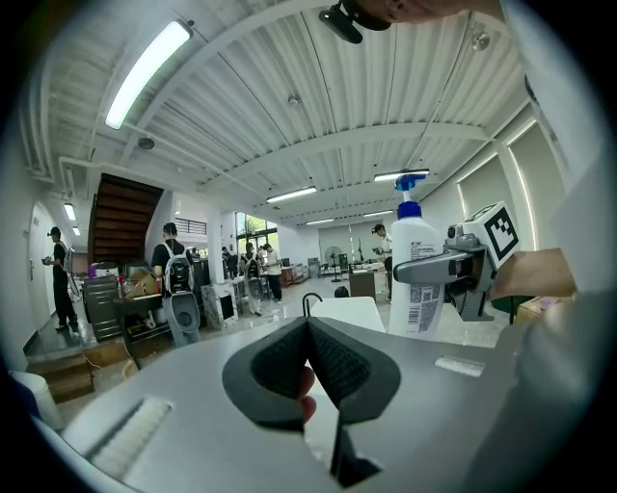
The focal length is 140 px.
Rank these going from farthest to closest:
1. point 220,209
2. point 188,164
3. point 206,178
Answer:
point 220,209 → point 206,178 → point 188,164

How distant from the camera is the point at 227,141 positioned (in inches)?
63.58

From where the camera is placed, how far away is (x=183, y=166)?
5.971 ft

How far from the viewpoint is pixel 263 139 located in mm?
1745

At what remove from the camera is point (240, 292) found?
323.6 centimetres

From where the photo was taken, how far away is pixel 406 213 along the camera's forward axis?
0.17 m

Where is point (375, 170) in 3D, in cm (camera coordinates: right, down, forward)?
(149.5, -166.4, 287.0)

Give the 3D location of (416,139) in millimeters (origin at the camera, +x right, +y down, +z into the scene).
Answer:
(1800, -1767, 1756)

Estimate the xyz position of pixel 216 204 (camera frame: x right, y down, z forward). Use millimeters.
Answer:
(-2063, -918, 2895)

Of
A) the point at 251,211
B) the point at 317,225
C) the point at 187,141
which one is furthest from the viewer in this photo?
the point at 317,225

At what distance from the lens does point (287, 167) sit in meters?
2.53

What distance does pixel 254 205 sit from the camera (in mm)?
4284

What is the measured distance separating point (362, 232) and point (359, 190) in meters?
1.54

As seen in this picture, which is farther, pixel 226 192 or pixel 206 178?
pixel 226 192

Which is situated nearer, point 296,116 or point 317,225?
point 296,116

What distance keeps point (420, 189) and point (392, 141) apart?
8.222 feet

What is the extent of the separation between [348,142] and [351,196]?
2.49 meters

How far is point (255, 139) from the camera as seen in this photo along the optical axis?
67.24 inches

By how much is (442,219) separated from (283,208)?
474.2cm

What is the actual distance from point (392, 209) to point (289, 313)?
4383 millimetres

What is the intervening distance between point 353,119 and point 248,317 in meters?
3.90

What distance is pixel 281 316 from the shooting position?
278.1 cm
